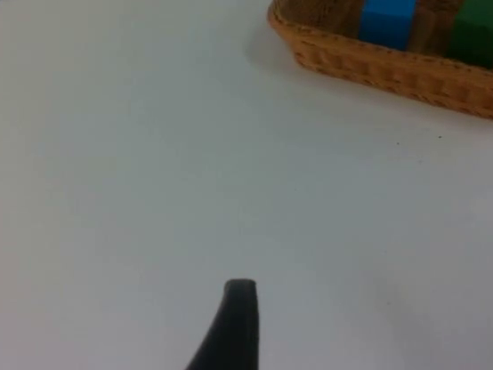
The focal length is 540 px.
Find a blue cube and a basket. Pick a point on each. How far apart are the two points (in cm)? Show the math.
Blue cube: pixel (387, 15), depth ≈ 54.0 cm
Basket: pixel (376, 68), depth ≈ 53.0 cm
Gap across the image ≈ 5.5 cm
Depth gap = 54.0 - 53.0 = 1.0 cm
Straight-line distance = sqrt(gap across the image^2 + depth gap^2) = sqrt(5.5^2 + 1.0^2) = 5.6 cm
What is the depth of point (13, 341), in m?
0.411
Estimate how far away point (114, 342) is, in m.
0.406
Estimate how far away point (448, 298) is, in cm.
41.5
